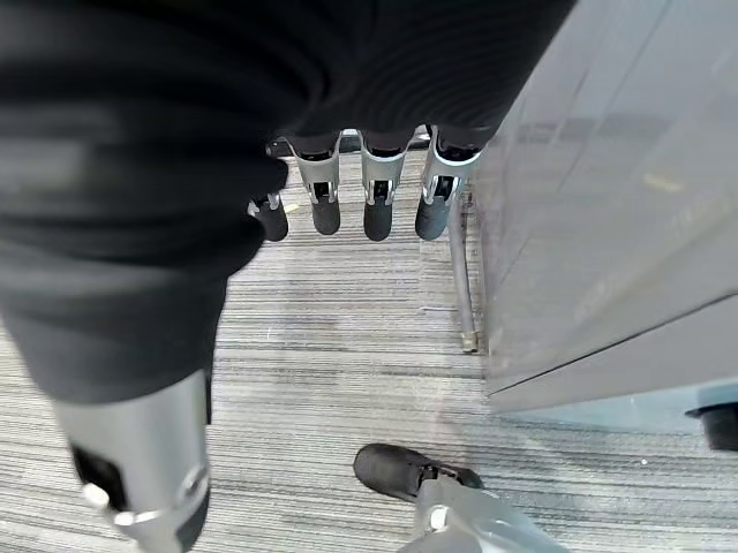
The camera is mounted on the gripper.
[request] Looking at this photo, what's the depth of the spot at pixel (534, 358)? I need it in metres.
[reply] Roughly 0.347 metres.
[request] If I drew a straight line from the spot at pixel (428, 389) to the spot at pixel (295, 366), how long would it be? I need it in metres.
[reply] roughly 0.218 metres
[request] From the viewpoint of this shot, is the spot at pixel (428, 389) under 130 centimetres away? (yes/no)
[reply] yes
